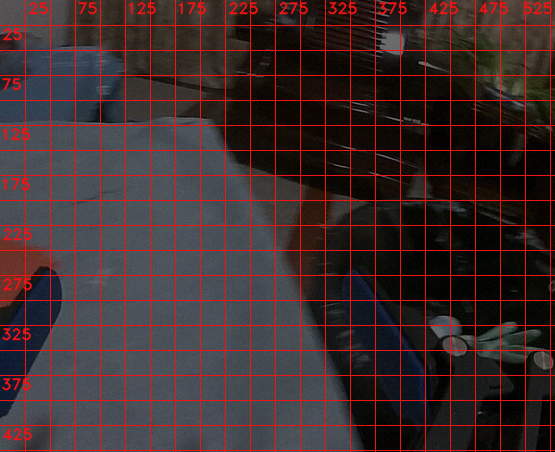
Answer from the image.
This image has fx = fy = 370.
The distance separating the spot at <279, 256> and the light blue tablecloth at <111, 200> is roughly 8 inches.
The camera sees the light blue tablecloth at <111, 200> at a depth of 15 inches.
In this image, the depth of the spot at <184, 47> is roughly 80 inches.
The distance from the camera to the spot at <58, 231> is 13 inches.
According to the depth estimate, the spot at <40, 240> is 12 inches from the camera.
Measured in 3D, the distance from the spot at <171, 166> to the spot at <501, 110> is 57 inches.
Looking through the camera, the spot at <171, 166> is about 18 inches away.
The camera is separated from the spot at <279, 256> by 14 inches.
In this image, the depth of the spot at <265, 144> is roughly 55 inches.
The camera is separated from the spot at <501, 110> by 51 inches.
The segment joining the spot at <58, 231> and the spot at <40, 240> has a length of 1 inch.
